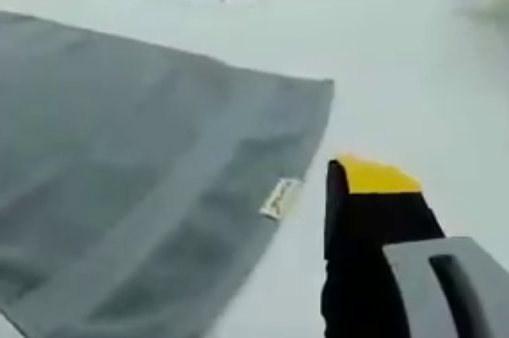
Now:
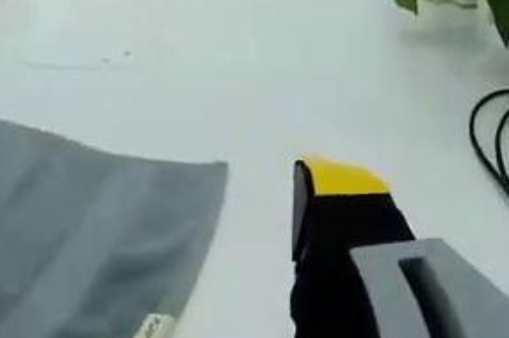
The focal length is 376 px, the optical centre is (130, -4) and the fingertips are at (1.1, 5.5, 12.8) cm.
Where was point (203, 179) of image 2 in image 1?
[314, 91]
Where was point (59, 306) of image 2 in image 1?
[202, 177]
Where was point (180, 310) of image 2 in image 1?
[303, 177]
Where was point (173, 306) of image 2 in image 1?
[298, 174]
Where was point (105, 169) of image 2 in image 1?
[232, 78]
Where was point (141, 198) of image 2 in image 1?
[264, 100]
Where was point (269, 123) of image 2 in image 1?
[359, 61]
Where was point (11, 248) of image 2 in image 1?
[154, 133]
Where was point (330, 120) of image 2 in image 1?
[407, 70]
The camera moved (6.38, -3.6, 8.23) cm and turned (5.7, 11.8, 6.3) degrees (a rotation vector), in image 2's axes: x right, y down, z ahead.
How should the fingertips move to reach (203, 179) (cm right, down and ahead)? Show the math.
Same point in image 1: (314, 91)
Lens distortion: too large to triangulate
Depth ~ 27.4 cm
Right of the camera ~ 5.9 cm
Down from the camera ~ 14.8 cm
Offset = (right, down, depth) - fingertips = (5.9, 14.8, 27.4) - (1.1, 5.5, 12.8) = (4.8, 9.3, 14.6) cm
Is that point where the fingertips would close? no
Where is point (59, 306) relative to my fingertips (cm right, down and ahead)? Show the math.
Same point in image 1: (202, 177)
Lens distortion: too large to triangulate
Depth ~ 17.6 cm
Right of the camera ~ -4.6 cm
Down from the camera ~ 19.9 cm
Offset = (right, down, depth) - fingertips = (-4.6, 19.9, 17.6) - (1.1, 5.5, 12.8) = (-5.7, 14.4, 4.8) cm
Is that point where the fingertips would close? no
